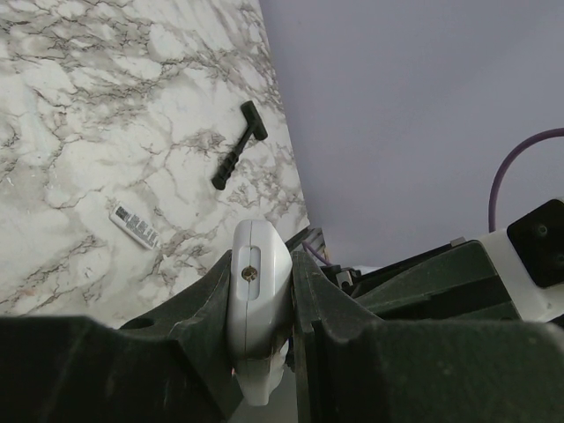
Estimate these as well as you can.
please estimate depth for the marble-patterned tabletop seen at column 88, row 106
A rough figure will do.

0.32 meters

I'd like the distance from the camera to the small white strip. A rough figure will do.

0.35 meters

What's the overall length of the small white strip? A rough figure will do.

0.06 meters

